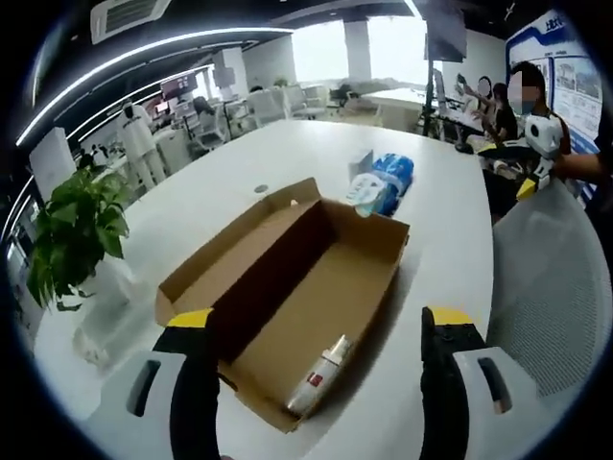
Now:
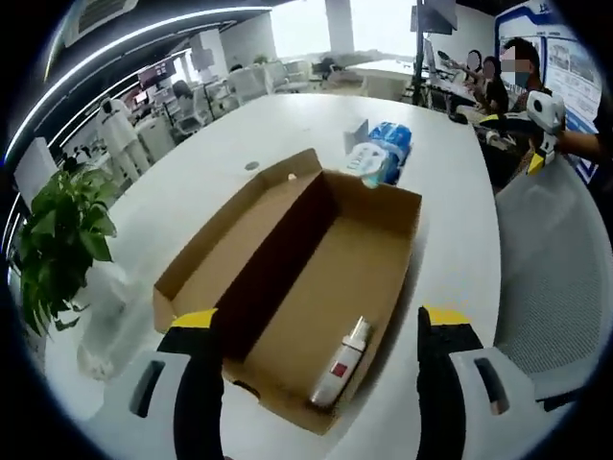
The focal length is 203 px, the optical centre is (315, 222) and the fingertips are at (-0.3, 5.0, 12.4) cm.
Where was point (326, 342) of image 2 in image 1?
[309, 354]
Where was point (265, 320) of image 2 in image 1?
[256, 329]
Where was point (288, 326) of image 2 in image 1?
[276, 337]
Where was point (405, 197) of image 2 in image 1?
[393, 226]
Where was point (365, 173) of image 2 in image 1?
[360, 202]
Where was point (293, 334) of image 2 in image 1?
[279, 345]
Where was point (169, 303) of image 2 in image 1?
[170, 305]
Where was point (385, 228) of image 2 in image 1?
[376, 254]
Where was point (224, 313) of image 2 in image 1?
[220, 316]
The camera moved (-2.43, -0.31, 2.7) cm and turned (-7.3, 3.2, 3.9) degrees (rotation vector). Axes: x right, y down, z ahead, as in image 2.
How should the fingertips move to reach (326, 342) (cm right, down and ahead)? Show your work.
In image 1: (309, 354)
Lens distortion: too large to triangulate
Depth by eye ≈ 22.0 cm
Right of the camera ≈ 1.4 cm
Down from the camera ≈ 14.9 cm
Offset = (right, down, depth) - fingertips = (1.4, 14.9, 22.0) - (-0.3, 5.0, 12.4) = (1.7, 9.9, 9.6) cm
If I closed now, would that point be between the fingertips? no
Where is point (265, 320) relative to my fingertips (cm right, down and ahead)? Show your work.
In image 1: (256, 329)
Lens distortion: too large to triangulate
Depth by eye ≈ 24.3 cm
Right of the camera ≈ -6.7 cm
Down from the camera ≈ 13.1 cm
Offset = (right, down, depth) - fingertips = (-6.7, 13.1, 24.3) - (-0.3, 5.0, 12.4) = (-6.4, 8.1, 11.9) cm
If I closed now, would that point be between the fingertips? no
